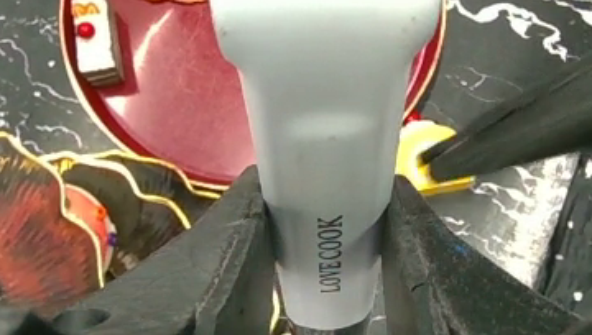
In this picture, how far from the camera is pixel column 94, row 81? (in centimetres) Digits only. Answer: 54.8
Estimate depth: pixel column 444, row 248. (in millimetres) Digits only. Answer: 99
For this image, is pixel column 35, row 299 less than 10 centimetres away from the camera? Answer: No
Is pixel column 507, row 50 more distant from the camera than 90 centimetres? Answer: No
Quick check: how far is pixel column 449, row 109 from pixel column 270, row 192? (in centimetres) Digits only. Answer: 46.6
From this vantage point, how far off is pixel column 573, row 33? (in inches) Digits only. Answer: 22.1
